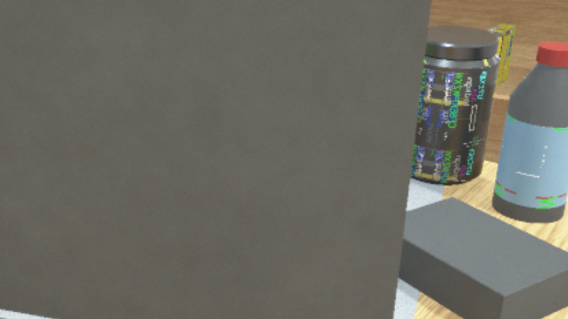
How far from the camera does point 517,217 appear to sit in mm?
705

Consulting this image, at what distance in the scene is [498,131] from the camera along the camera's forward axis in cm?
261.2

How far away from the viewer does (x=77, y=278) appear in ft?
1.23

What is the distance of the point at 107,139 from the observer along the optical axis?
34.2 cm

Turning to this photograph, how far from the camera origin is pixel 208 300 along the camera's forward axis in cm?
36.5

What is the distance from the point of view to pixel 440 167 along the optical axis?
754 millimetres

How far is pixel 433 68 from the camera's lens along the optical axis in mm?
723
